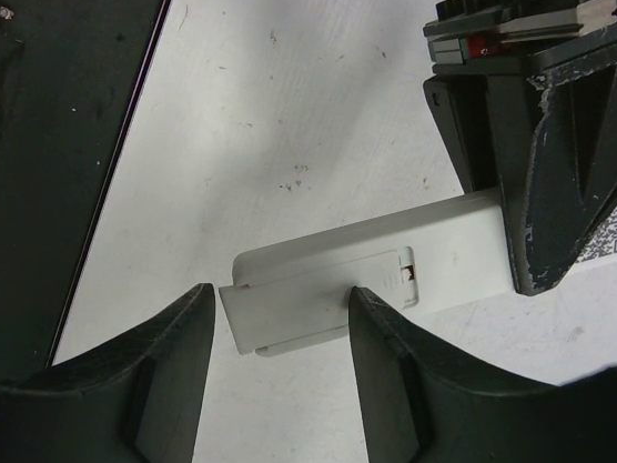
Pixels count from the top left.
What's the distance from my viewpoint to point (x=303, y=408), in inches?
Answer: 14.3in
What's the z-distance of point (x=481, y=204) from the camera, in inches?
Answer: 6.1in
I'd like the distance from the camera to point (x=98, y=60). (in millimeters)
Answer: 260mm
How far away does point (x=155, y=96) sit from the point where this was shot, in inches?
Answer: 10.8in
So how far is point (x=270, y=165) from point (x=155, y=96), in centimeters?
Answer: 8.7cm
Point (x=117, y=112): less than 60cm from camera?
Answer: yep
